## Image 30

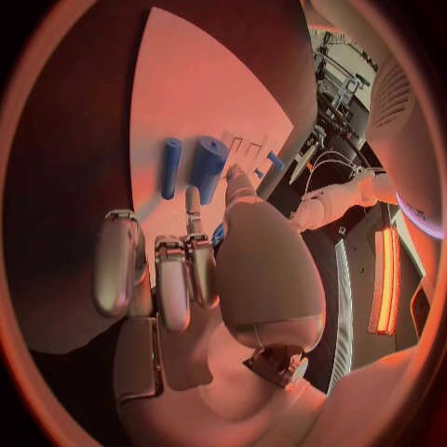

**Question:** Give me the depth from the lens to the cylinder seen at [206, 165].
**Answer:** Somewhere near 120 mm.

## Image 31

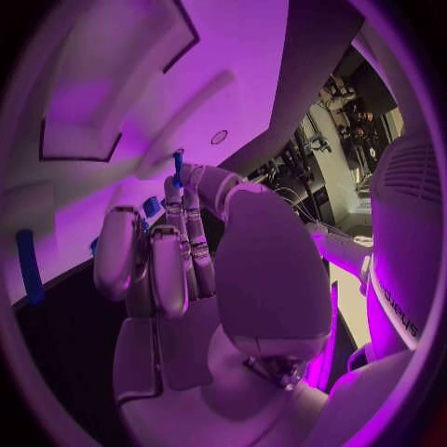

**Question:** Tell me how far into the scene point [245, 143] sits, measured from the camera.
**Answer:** It's about 208 mm away.

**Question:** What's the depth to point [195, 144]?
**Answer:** Estimated at 121 mm.

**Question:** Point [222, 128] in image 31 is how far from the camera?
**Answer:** Somewhere near 125 mm.

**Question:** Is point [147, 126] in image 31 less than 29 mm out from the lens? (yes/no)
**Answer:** no

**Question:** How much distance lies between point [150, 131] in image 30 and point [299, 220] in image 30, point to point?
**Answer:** I'd say 475 mm.

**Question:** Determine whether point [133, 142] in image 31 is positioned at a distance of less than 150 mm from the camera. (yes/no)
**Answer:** yes

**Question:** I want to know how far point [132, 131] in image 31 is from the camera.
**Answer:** That's 62 mm.

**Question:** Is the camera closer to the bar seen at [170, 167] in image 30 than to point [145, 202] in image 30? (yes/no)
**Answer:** yes

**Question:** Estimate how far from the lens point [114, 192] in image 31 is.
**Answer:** 98 mm.

